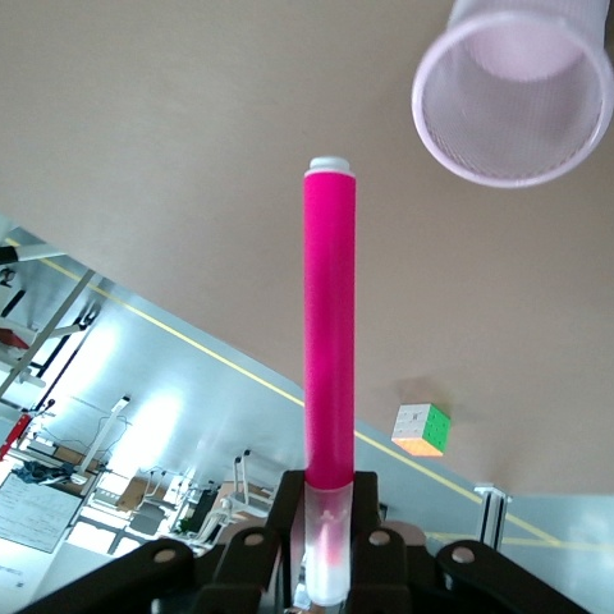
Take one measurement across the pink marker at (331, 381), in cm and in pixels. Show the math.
Actual size ≈ 1.4 cm
Endpoints: (305, 381), (353, 381)
Apparent size = 353 - 305 = 48 px
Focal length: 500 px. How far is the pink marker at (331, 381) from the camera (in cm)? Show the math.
Distance from the camera = focal length · actual size / apparent size = 500 · 1.4 / 48 = 14.6 cm
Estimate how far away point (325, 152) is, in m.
0.400
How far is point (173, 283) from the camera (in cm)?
66.9
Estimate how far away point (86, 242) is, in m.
0.644
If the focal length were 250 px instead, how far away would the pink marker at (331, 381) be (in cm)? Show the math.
Distance from the camera = focal length · actual size / apparent size = 250 · 1.4 / 48 = 7.3 cm
